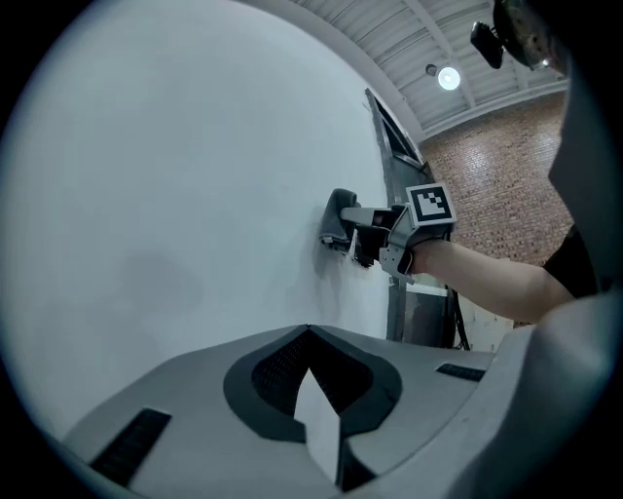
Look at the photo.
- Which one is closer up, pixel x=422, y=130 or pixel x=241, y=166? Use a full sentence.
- Of pixel x=422, y=130 and pixel x=241, y=166, the one in front from the camera's view is pixel x=241, y=166.
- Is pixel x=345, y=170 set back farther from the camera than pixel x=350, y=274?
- yes
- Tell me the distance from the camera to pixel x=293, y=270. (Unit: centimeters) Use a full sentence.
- From the look of it, pixel x=293, y=270 is 23.5 cm from the camera.
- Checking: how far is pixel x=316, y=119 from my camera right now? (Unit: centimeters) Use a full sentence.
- Relative to the camera, pixel x=316, y=119 sits at a depth of 35.4 cm.
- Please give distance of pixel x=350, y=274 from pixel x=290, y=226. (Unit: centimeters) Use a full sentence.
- The 3D distance between pixel x=350, y=274 and pixel x=290, y=226 comes to 17.8 cm.
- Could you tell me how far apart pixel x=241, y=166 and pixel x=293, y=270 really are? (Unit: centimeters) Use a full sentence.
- A string stretched from pixel x=241, y=166 to pixel x=293, y=270 would measure 18.7 cm.
